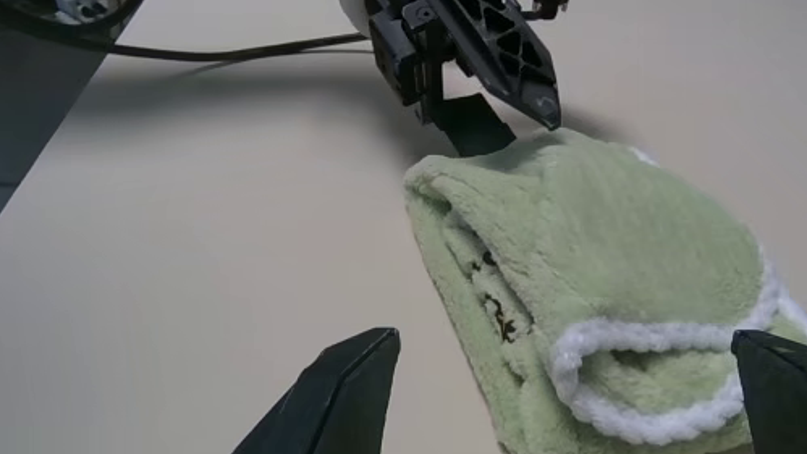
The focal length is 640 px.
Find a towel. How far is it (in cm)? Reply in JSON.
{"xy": [595, 281], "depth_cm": 21.4}
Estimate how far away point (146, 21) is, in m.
0.398
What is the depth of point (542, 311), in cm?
21.0
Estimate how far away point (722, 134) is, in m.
0.406
